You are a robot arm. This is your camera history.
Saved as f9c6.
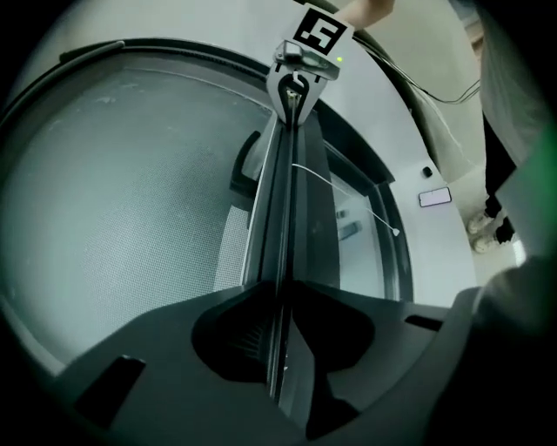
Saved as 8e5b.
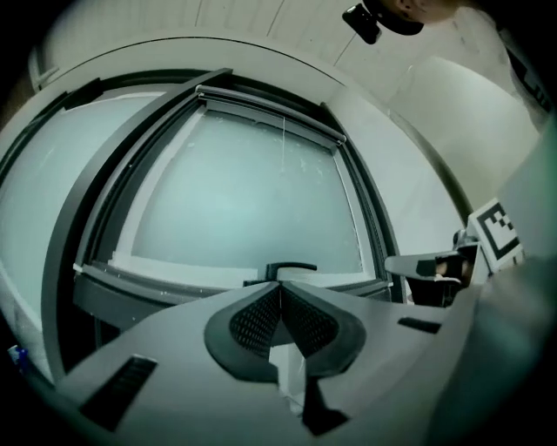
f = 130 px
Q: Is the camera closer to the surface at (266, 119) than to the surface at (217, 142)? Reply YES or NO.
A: NO
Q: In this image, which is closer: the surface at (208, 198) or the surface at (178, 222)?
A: The surface at (178, 222)
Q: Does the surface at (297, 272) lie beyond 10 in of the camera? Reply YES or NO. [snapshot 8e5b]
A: YES
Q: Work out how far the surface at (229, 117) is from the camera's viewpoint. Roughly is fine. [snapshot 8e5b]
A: 20 in
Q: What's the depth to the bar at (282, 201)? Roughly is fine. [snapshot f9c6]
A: 5 in
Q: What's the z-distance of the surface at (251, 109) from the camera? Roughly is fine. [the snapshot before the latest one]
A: 12 in
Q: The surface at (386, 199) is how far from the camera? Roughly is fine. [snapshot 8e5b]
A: 18 in
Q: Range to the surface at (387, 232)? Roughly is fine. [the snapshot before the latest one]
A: 22 in
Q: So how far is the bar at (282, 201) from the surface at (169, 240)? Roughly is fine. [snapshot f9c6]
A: 6 in
